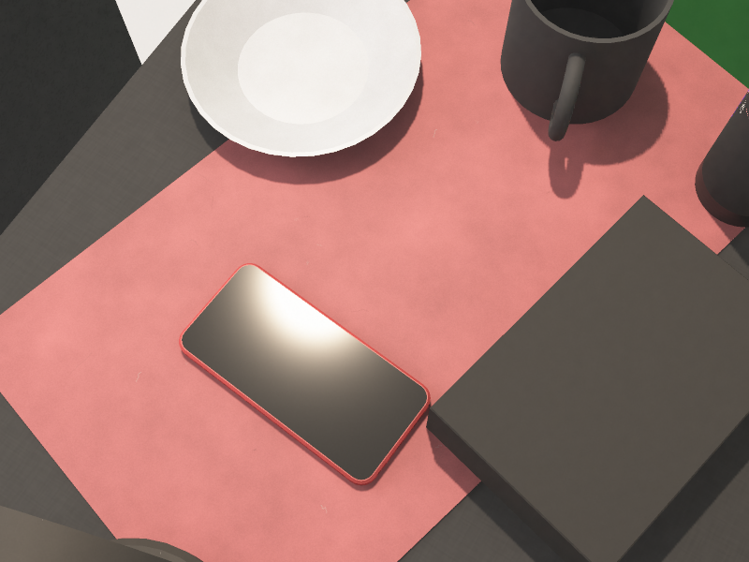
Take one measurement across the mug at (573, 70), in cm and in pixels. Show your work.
Physical span ≈ 8.9 cm
Edge pixels: (501, 70), (642, 70)
Span in the image = 642 - 501 = 141 px
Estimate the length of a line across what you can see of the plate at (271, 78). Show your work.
Physical span ≈ 14.7 cm
Edge pixels: (183, 78), (416, 78)
Span in the image = 416 - 183 = 233 px
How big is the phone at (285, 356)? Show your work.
Physical span ≈ 14.0 cm
Edge pixels: (209, 300), (400, 443)
Span in the image = sqrt((400 - 209)^2 + (443 - 300)^2) = 239 px
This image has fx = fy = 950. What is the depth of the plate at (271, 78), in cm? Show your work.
Distance from the camera = focal length * physical span / span in the image = 950 * 14.7 / 233 = 59.9 cm
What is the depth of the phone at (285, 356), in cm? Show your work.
Distance from the camera = focal length * physical span / span in the image = 950 * 14.0 / 239 = 55.6 cm
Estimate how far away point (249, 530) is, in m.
0.52
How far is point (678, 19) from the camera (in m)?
0.96
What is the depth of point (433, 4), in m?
0.65
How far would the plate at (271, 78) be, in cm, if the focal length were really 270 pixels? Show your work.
Distance from the camera = focal length * physical span / span in the image = 270 * 14.7 / 233 = 17.0 cm
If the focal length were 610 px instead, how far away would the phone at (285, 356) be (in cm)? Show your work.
Distance from the camera = focal length * physical span / span in the image = 610 * 14.0 / 239 = 35.7 cm
